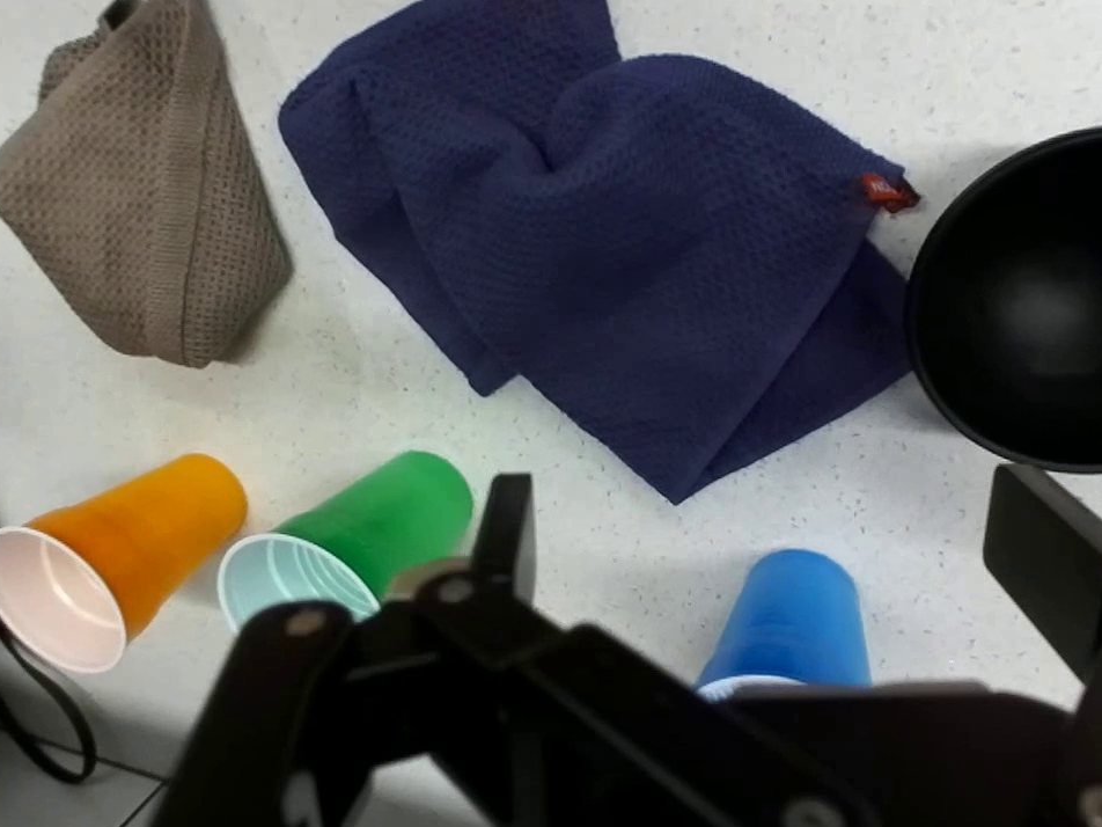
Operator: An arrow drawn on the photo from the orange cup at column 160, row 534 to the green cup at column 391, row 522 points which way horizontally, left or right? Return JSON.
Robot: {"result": "right"}
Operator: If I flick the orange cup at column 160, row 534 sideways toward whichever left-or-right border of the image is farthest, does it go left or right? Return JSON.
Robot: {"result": "right"}
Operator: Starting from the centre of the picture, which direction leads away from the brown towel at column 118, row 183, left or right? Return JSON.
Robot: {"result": "right"}
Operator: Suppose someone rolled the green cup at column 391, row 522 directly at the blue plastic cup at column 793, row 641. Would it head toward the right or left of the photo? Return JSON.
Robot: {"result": "right"}
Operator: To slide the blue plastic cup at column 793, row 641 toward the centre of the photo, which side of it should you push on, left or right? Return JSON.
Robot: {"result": "right"}
